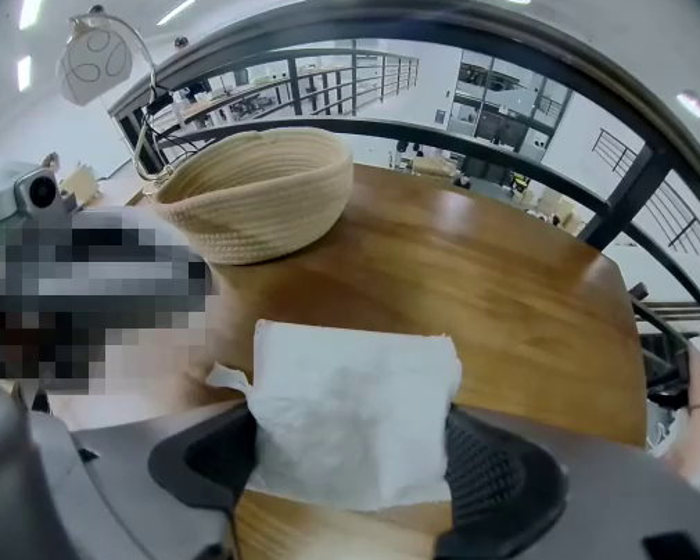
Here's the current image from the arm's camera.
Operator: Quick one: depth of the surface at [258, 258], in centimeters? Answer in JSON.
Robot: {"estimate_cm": 22.5}
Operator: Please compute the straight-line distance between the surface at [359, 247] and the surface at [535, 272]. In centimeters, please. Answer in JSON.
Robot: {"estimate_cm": 23.1}
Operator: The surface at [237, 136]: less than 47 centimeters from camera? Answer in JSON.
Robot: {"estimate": true}
